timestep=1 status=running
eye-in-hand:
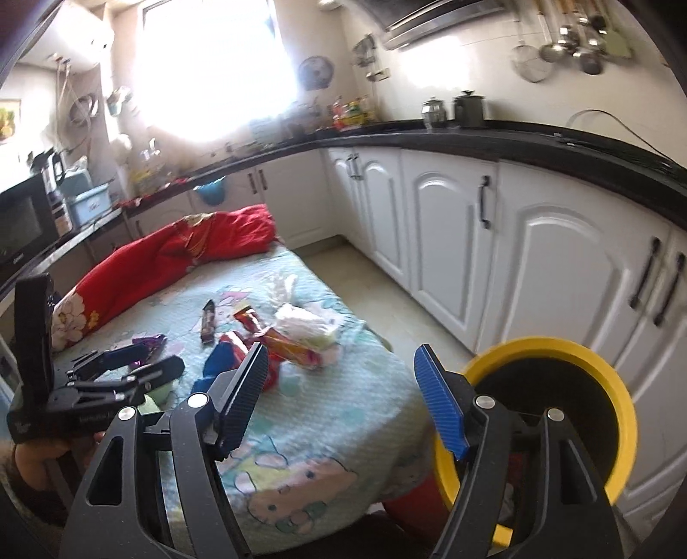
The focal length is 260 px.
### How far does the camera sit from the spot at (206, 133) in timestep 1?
1552 mm.

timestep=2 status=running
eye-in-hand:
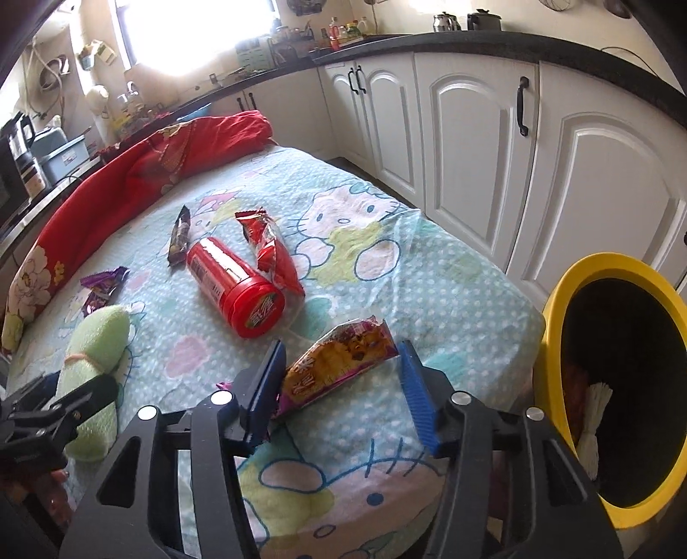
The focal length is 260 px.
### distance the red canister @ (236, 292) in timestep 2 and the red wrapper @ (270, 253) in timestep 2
31 mm.

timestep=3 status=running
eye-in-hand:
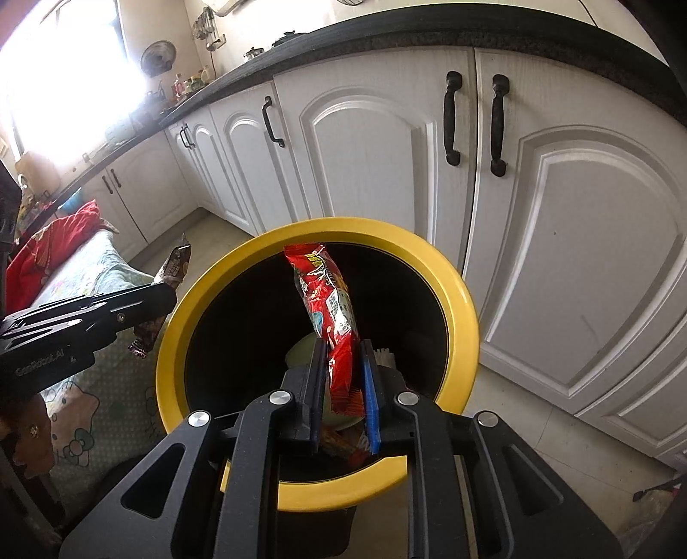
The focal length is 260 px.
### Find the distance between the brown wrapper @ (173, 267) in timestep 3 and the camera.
139 mm.

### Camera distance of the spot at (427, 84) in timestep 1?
1081 mm.

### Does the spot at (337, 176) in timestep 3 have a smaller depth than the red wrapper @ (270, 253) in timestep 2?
Nope.

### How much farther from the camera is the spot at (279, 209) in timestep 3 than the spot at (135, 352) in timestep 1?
536 mm.

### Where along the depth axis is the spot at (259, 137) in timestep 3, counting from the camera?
562 mm.

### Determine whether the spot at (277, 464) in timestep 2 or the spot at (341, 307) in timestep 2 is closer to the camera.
The spot at (277, 464) in timestep 2.

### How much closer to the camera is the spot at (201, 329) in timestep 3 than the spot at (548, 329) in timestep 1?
200 mm.

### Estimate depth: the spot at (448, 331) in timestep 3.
182 mm.

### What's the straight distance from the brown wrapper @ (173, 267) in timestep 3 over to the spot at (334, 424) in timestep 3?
256 mm.

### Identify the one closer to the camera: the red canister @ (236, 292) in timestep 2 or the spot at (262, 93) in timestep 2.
The red canister @ (236, 292) in timestep 2.

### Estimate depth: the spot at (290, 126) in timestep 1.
1686 mm.

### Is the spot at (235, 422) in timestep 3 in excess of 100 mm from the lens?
Nope.

